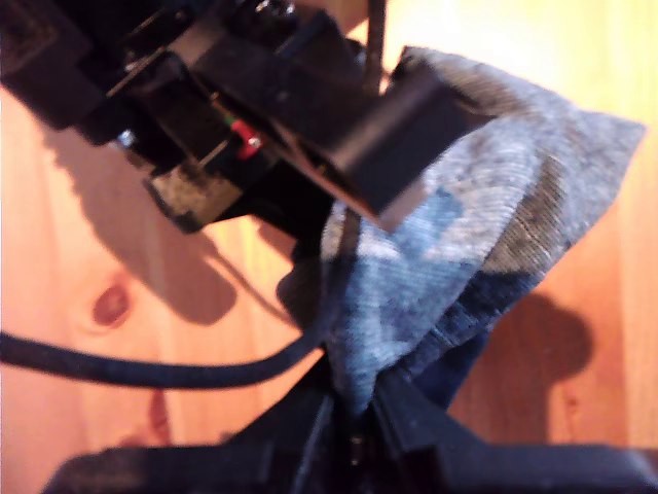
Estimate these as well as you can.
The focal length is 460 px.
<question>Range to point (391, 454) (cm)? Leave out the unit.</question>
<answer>8.1</answer>
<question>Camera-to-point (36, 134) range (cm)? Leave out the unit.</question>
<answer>22.3</answer>
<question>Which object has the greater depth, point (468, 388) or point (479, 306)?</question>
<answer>point (468, 388)</answer>
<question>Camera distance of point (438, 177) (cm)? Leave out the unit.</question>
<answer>11.6</answer>
